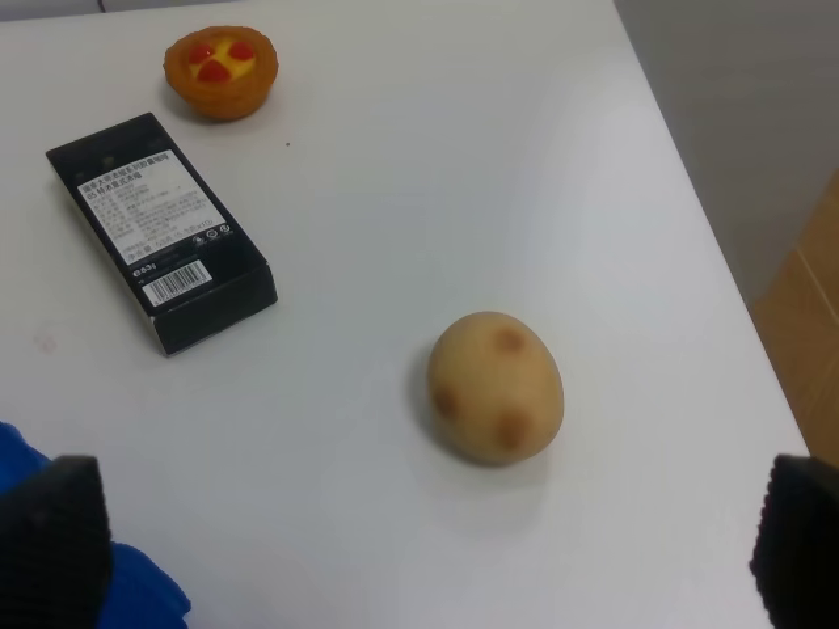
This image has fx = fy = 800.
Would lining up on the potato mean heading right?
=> yes
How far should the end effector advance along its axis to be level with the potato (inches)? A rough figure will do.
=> 9 inches
